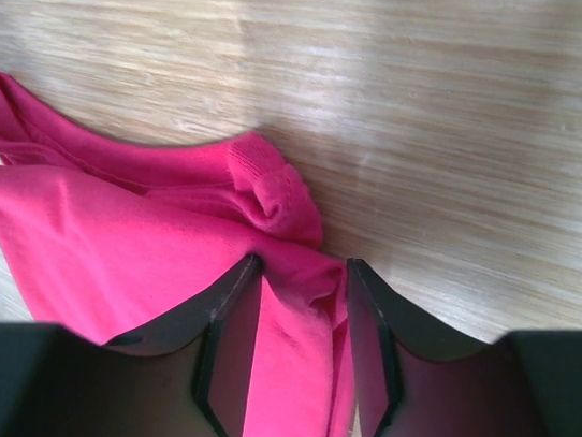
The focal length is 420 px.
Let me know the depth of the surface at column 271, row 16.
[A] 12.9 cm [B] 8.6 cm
A
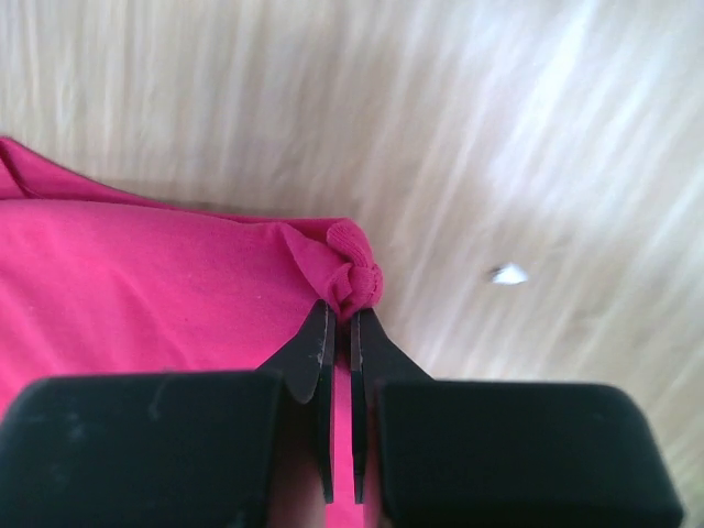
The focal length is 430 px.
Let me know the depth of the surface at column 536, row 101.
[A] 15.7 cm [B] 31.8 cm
A
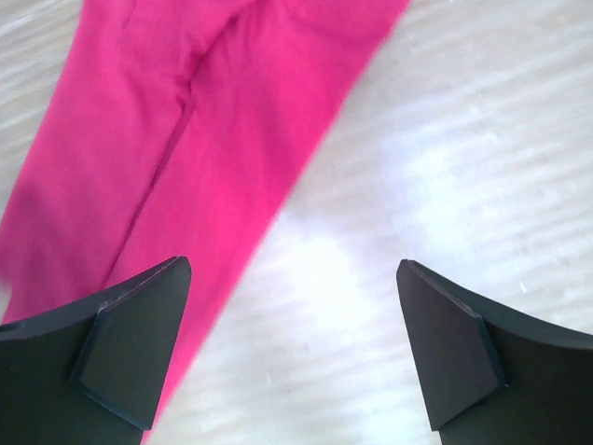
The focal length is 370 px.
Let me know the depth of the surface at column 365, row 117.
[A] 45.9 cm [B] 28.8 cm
B
